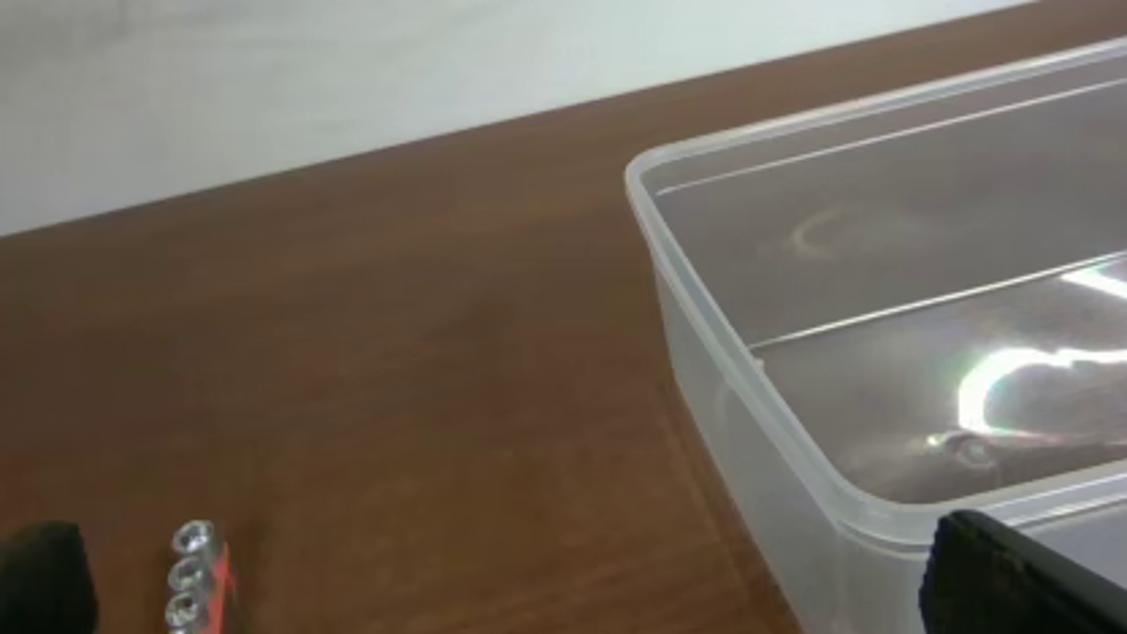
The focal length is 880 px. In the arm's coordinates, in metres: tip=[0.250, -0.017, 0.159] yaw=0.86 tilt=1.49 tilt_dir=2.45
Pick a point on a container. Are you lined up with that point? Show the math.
Container: pixel (1019, 266)
Spot straight below the gripper: below the image
Error right in the image: about 0.191 m
Error up in the image: about 0.254 m
Image right, in the arm's axes = (cos(yaw), sin(yaw)) = (cos(0.86), sin(0.86)) = (0.652, 0.758)
Image up, in the arm's axes = (-sin(yaw), cos(yaw)) = (-0.758, 0.652)
Move = error right * image right + error up * image up = 0.191 * (0.652, 0.758) + 0.254 * (-0.758, 0.652) = (-0.068, 0.310) m
New position = tip + move = (0.250, -0.017) + (-0.068, 0.310) = (0.182, 0.293) m
Distance to move = sqrt((-0.068)^2 + 0.310^2) = 0.317 m
Lined up (within 0.02 m)? 0.317 >= 0.02, so no
